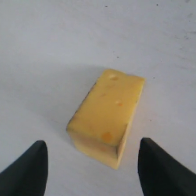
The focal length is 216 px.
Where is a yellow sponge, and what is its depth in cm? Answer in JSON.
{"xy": [106, 116], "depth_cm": 13.1}
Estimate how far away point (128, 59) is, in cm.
17.3
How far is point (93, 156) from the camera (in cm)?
15.8
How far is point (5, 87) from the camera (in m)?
0.197
